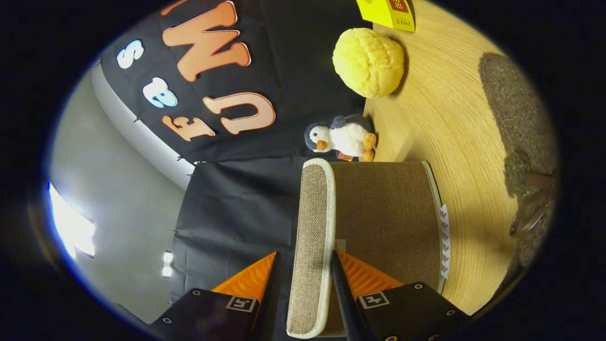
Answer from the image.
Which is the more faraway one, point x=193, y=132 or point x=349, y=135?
point x=193, y=132
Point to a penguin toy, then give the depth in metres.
x=345, y=137, 0.47 meters
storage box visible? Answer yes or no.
Yes.
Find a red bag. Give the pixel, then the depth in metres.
No red bag visible.
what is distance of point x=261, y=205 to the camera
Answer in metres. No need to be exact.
1.00
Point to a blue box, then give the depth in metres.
No blue box in this image.
